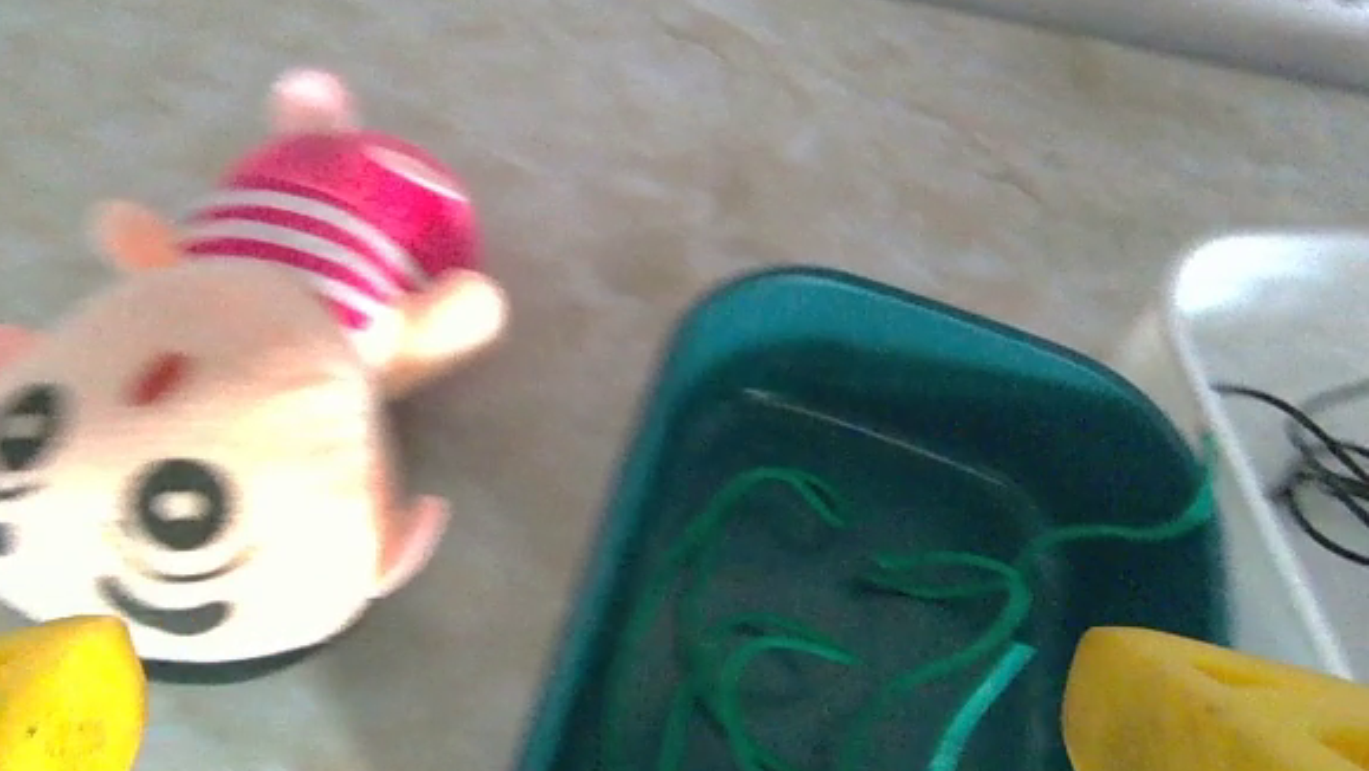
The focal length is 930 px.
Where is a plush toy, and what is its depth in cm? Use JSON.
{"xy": [173, 464], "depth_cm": 20.6}
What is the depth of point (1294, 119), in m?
0.459
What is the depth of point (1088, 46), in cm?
47.0
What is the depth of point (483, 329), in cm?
27.0
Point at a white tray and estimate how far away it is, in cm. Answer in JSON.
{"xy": [1261, 311], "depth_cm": 34.3}
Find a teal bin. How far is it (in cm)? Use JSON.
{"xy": [852, 571], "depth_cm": 30.2}
